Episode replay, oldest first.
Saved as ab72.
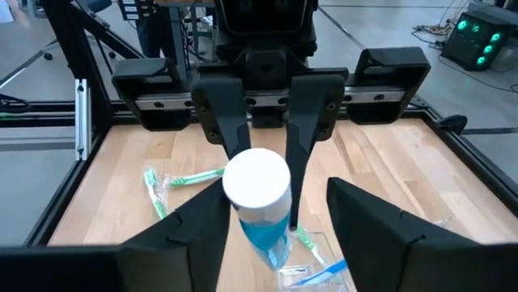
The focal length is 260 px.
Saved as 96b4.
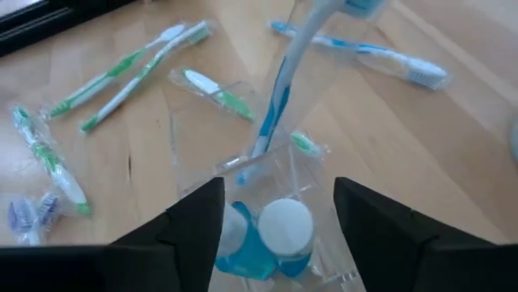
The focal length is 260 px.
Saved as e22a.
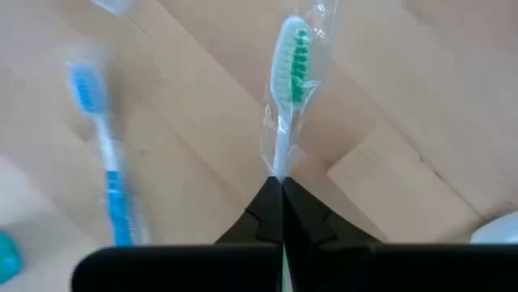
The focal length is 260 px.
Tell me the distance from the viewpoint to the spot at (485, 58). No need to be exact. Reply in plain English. It's roughly 0.14 m from the lens.
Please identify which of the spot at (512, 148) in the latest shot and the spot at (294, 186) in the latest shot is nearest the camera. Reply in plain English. It looks like the spot at (294, 186) in the latest shot is nearer.
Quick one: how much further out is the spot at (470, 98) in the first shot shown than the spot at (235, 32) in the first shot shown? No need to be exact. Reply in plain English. Just about 2.31 m.
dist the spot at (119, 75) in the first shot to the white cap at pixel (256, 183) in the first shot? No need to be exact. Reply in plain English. 0.11 m or so.
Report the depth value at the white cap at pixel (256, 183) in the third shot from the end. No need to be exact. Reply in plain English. I'd say 0.09 m.
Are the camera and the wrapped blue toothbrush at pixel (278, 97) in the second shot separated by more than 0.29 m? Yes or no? no
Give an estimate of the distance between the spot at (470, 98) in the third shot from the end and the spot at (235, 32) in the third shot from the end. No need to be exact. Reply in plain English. Around 3.10 m, point to point.
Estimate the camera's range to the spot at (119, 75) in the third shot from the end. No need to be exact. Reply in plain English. I'd say 0.15 m.
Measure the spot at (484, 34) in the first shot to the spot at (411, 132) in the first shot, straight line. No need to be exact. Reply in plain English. Just about 3.18 m.
